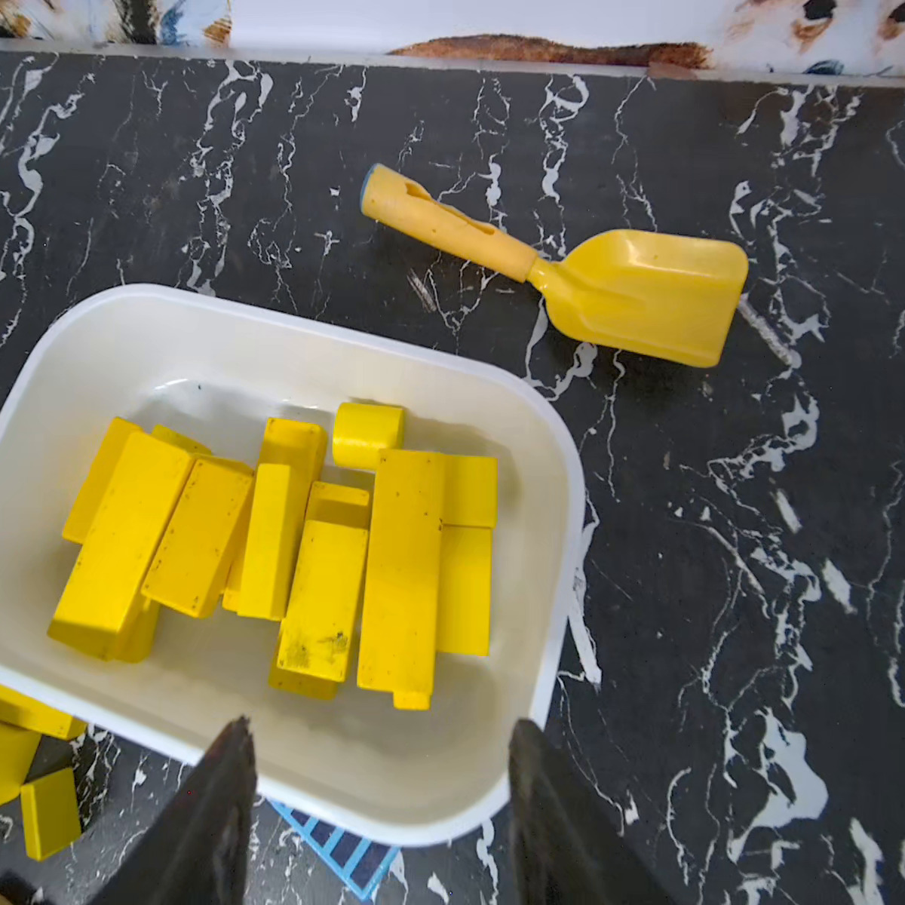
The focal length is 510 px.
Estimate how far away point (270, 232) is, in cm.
30.8
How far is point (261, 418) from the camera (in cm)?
27.3
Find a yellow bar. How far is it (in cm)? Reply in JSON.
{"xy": [99, 608], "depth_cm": 21.5}
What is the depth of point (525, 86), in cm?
31.7
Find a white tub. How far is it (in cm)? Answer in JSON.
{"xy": [155, 353], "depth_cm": 25.7}
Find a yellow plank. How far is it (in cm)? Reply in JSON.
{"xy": [316, 633], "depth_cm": 21.5}
